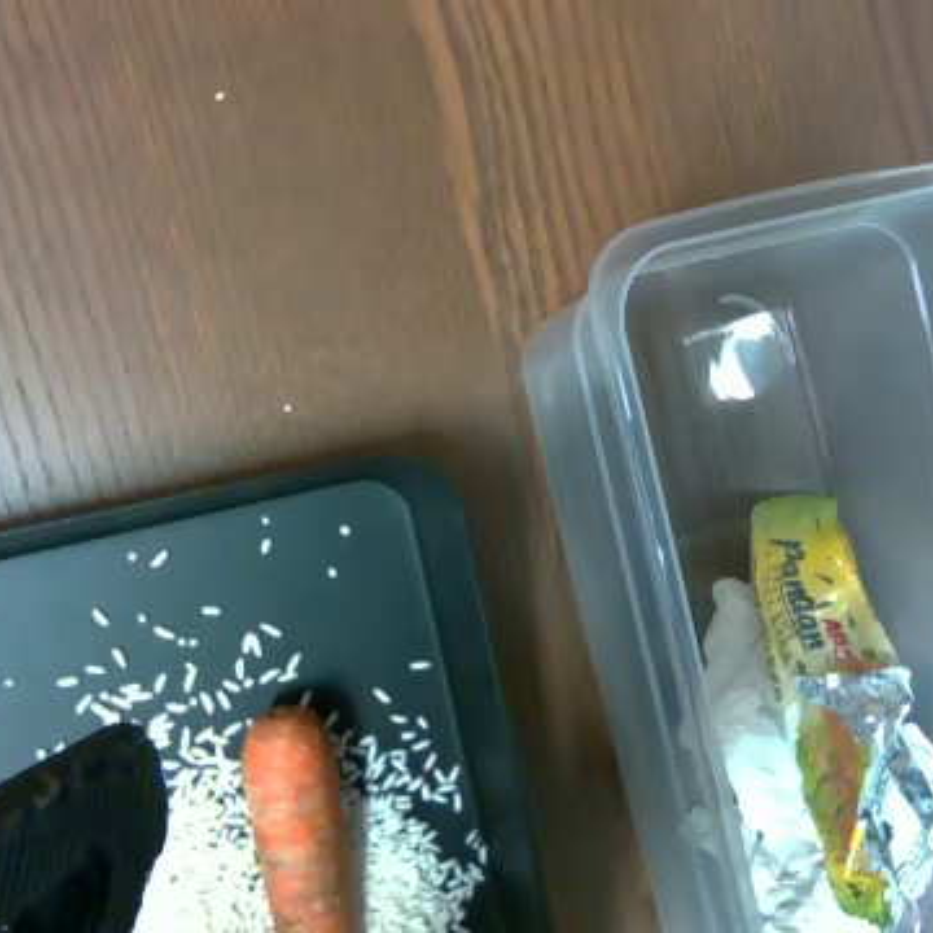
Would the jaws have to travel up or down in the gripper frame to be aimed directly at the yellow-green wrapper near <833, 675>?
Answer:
down
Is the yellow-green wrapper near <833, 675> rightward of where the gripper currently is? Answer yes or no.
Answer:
yes
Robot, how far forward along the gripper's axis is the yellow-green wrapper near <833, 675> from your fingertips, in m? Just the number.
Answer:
0.161
